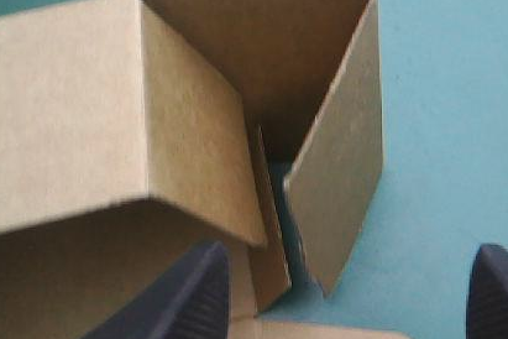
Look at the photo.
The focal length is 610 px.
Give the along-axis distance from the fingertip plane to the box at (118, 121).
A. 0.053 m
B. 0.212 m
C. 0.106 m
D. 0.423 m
C
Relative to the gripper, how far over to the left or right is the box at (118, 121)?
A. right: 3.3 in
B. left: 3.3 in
B
